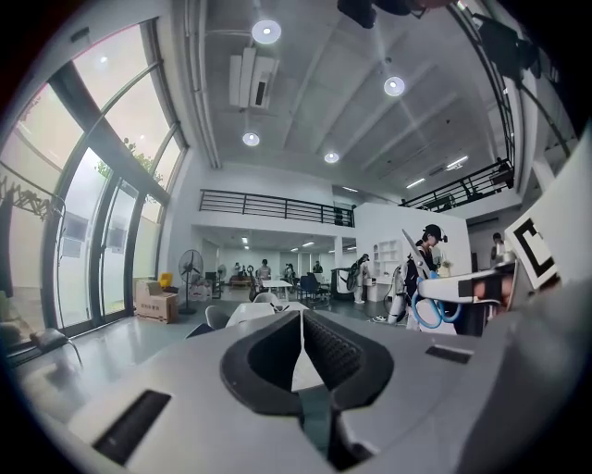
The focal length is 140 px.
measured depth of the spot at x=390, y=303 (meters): 3.18
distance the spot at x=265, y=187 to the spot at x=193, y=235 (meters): 2.92
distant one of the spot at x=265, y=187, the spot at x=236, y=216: spot at x=265, y=187
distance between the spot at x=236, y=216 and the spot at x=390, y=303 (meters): 5.15
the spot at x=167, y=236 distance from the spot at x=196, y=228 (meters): 1.55
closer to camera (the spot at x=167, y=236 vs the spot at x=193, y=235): spot at x=167, y=236
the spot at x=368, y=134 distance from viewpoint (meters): 4.12
